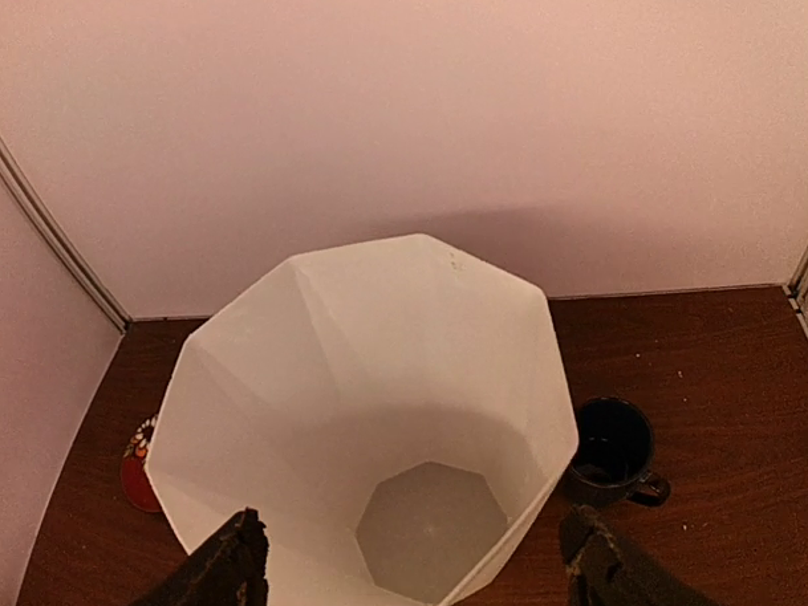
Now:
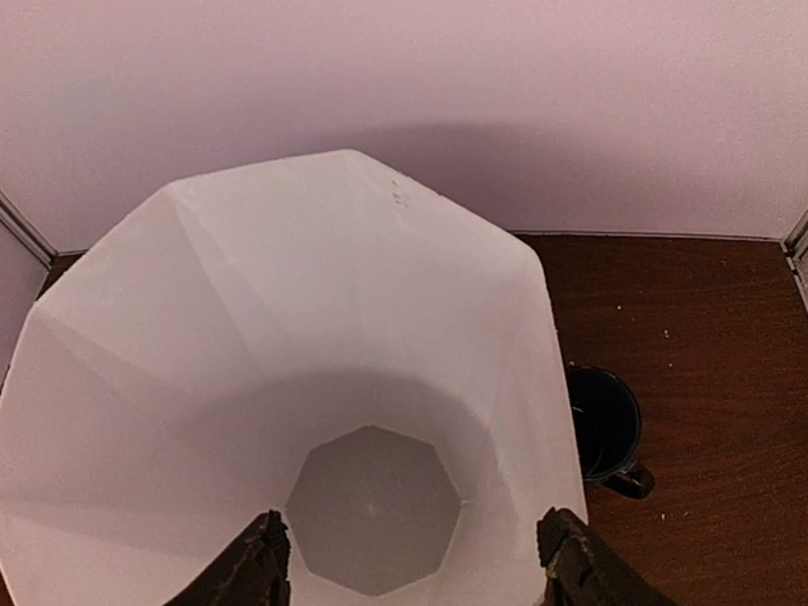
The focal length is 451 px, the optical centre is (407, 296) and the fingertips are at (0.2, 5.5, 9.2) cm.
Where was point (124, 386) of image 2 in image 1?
[244, 404]
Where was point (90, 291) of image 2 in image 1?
[229, 330]
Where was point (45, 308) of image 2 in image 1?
[196, 340]
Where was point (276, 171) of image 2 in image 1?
[368, 248]
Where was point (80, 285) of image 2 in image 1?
[223, 325]
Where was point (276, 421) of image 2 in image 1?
[355, 450]
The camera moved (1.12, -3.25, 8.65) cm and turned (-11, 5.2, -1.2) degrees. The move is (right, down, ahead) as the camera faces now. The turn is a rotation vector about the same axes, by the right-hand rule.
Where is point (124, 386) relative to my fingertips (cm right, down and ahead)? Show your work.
Same point in image 1: (244, 404)
Lens distortion: too large to triangulate
Depth by eye ≈ 19.6 cm
Right of the camera ≈ -14.5 cm
Down from the camera ≈ 4.6 cm
From the fingertips = (right, down, depth) - fingertips = (-14.5, 4.6, 19.6) - (0.2, 5.5, 9.2) = (-14.7, -0.9, 10.4) cm
Would the fingertips close on that exact spot? no
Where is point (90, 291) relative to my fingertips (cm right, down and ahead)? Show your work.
Same point in image 1: (229, 330)
Lens distortion: too large to triangulate
Depth by eye ≈ 17.0 cm
Right of the camera ≈ -14.4 cm
Down from the camera ≈ -0.3 cm
From the fingertips = (right, down, depth) - fingertips = (-14.4, -0.3, 17.0) - (0.2, 5.5, 9.2) = (-14.6, -5.8, 7.8) cm
Would the fingertips close on that exact spot? no
